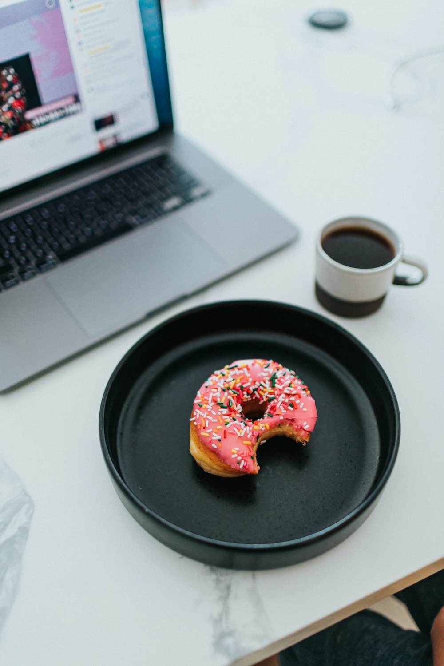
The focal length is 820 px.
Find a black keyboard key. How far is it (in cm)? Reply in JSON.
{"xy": [93, 243], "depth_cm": 82.2}
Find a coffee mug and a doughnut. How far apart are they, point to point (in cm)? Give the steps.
Coffee mug: pixel (359, 265), depth: about 74.8 cm
Doughnut: pixel (247, 414), depth: about 71.7 cm
Gap across the image: about 16.8 cm
Depth gap = 74.8 - 71.7 = 3.1 cm
Total distance = sqrt(gap across the image^2 + depth gap^2) = sqrt(16.8^2 + 3.1^2) = 17.1 cm
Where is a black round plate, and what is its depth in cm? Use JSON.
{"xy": [289, 469], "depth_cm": 67.1}
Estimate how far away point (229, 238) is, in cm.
83.0
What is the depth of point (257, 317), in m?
0.76
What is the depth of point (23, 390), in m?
0.73
